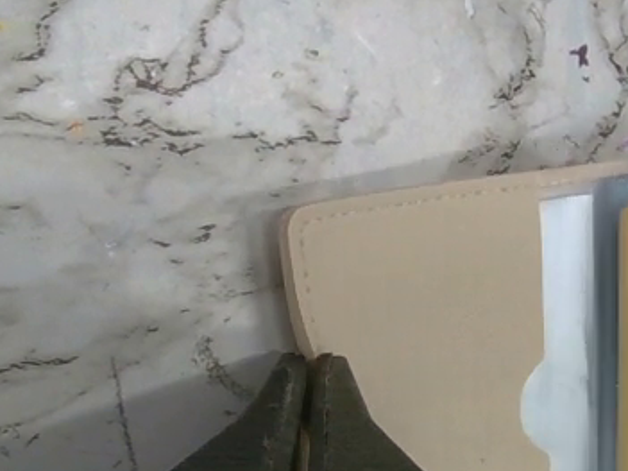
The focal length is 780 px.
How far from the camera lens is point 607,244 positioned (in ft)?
0.564

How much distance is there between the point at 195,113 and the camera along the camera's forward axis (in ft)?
0.461

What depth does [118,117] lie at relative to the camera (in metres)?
0.134

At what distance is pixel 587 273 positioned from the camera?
17.6 centimetres

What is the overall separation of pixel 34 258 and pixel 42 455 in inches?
1.29

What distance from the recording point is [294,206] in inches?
5.97

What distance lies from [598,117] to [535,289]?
0.179ft

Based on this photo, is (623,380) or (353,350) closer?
(353,350)

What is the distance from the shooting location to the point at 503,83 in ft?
0.588

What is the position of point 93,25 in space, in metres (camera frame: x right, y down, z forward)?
(-0.036, -0.034, 0.131)

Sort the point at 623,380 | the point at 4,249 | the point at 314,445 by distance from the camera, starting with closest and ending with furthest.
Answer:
the point at 314,445 → the point at 4,249 → the point at 623,380

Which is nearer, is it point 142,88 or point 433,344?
point 142,88

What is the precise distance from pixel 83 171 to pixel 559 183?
10.0 centimetres

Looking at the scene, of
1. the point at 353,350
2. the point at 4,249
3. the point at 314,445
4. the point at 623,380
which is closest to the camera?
the point at 314,445

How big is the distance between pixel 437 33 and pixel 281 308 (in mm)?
69

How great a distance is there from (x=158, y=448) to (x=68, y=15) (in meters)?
0.075

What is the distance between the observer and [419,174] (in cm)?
16.7

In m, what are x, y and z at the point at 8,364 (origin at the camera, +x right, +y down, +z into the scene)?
(-0.049, 0.021, 0.125)

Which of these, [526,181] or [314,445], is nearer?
[314,445]

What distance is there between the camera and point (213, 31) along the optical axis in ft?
0.465

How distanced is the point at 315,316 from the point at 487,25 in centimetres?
7.8

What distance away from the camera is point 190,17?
0.139 meters

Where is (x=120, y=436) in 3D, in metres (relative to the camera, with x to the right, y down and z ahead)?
(-0.034, 0.035, 0.135)
